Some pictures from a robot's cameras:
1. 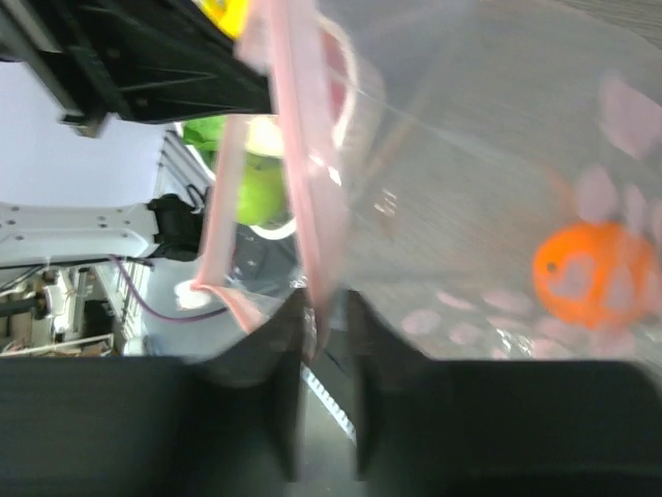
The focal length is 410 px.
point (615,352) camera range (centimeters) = 31
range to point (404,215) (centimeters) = 44
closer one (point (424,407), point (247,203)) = point (424,407)
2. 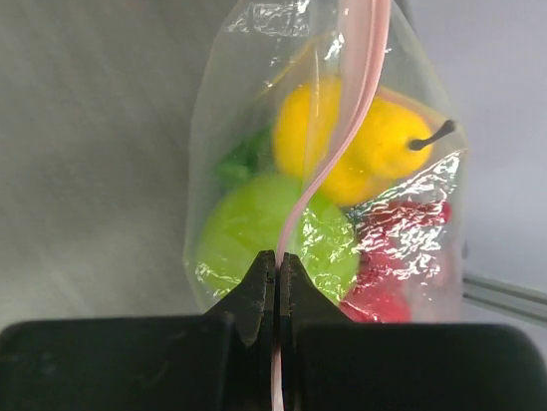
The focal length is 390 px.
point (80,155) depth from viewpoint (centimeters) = 27
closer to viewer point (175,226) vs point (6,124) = point (6,124)
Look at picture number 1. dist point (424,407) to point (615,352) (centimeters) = 35
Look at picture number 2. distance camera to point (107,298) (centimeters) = 29
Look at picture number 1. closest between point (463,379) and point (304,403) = point (463,379)
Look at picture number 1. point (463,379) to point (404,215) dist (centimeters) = 41
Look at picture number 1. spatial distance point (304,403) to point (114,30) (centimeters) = 51
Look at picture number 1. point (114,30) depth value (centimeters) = 18
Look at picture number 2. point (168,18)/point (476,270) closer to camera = point (168,18)
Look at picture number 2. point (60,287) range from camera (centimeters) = 27
